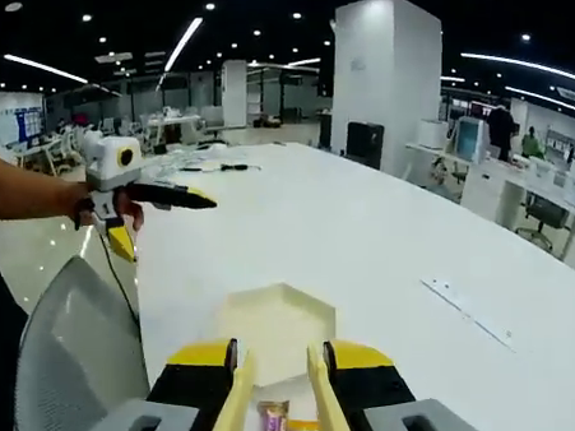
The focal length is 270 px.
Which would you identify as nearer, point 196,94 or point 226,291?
point 226,291

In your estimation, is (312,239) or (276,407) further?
(312,239)

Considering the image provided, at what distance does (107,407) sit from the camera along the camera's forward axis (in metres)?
0.237

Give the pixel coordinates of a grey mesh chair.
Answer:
(83, 369)

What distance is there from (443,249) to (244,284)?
561mm

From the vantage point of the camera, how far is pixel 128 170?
32.0 centimetres

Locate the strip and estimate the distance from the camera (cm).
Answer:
[468, 311], 45.0 cm

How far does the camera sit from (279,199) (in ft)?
3.192

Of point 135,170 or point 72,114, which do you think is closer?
point 135,170

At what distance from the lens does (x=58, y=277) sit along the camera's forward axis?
0.955 feet

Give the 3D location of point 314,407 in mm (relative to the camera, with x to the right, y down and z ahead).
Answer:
(38, 258, 296)

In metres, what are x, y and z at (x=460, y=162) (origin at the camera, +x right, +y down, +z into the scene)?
(1.572, -0.488, 2.051)

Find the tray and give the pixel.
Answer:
(279, 320)

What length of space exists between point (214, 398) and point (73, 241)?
2.827 meters

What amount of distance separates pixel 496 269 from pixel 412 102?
2723 millimetres

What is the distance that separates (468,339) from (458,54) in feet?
18.911

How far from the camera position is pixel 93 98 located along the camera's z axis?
515.8 cm

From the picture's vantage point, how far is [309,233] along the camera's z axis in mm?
746

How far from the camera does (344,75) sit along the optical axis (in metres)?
3.087

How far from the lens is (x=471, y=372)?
316mm
